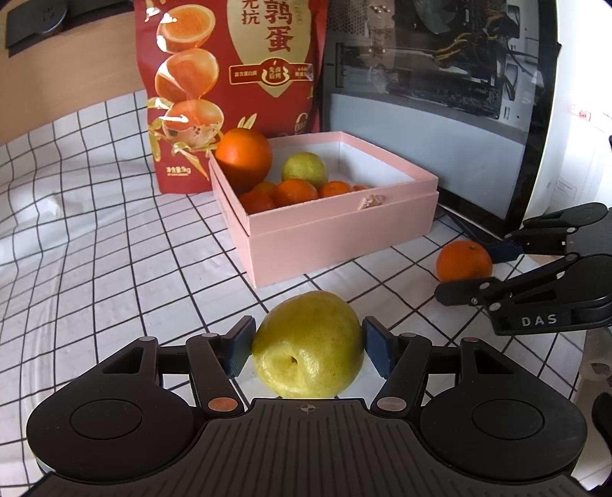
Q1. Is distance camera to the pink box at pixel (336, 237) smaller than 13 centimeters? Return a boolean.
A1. False

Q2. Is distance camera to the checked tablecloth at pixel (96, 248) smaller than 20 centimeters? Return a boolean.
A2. False

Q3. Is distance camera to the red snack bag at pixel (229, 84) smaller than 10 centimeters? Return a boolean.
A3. False

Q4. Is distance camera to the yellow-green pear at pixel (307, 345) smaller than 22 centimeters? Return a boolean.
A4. True

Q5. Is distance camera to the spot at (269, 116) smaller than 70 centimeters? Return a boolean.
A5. True

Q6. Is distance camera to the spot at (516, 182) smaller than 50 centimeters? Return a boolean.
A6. True

